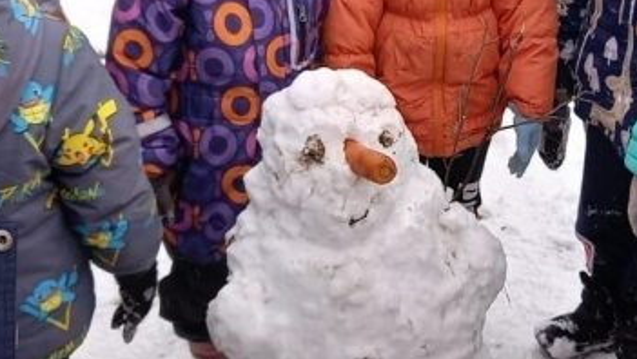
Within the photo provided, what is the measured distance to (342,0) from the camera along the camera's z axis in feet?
8.87

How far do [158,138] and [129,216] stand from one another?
22.8 inches

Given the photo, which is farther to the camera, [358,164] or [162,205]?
[162,205]

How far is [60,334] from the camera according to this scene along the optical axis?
1994mm

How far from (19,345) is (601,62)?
5.66 ft

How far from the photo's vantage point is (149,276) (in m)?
2.31

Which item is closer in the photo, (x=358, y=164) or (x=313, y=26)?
(x=358, y=164)

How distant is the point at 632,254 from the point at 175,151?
1450 mm

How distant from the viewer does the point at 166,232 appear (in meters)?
2.76

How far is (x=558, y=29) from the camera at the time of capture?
9.34 ft

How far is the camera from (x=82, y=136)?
6.14ft

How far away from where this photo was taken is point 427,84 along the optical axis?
282 cm

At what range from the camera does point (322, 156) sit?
1.90 m

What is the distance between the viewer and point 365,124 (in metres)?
1.94

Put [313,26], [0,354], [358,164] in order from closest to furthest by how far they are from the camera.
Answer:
[0,354] < [358,164] < [313,26]

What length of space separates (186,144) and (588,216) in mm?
1286

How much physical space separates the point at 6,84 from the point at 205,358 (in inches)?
53.0

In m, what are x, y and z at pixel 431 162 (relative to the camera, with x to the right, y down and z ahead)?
(0.35, -0.05, 2.98)

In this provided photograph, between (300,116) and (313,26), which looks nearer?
(300,116)

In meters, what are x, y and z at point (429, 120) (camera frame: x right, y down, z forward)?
(0.33, -0.18, 2.85)

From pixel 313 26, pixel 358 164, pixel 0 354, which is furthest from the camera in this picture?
pixel 313 26

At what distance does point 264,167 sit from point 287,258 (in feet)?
0.67

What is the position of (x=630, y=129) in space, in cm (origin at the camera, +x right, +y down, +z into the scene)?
(88, -14, 266)
